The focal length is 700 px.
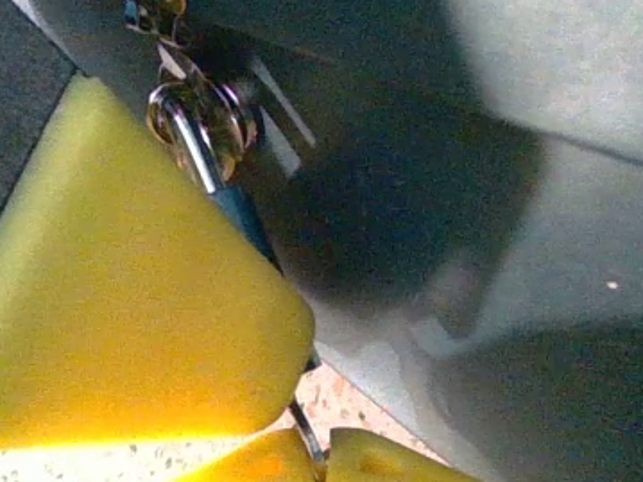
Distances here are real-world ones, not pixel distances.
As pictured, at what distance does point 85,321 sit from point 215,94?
42 mm

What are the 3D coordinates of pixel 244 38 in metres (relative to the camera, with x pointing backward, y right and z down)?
(-0.088, -0.010, -0.026)

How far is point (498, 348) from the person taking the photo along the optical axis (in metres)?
0.082

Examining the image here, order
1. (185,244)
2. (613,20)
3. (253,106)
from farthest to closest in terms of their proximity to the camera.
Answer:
(253,106) → (185,244) → (613,20)

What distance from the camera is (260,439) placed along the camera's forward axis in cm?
8.8

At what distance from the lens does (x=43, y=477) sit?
21.1cm

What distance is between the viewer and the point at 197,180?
93mm

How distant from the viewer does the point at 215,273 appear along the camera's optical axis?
0.230 feet

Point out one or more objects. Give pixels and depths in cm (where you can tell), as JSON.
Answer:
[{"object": "padlock", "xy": [201, 119], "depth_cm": 9.1}, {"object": "thin key", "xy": [305, 429]}]

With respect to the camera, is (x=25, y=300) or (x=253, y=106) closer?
(x=25, y=300)

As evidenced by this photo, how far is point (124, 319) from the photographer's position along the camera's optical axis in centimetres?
6.2

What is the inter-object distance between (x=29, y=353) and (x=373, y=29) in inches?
1.57

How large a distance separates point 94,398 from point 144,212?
0.017 metres

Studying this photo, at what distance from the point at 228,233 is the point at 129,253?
0.041ft

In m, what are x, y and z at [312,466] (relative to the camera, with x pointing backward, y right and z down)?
(-0.081, -0.001, 0.025)

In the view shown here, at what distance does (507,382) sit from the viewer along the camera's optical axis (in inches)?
3.33

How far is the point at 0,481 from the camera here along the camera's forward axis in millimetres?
218

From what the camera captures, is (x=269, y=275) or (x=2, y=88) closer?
(x=2, y=88)
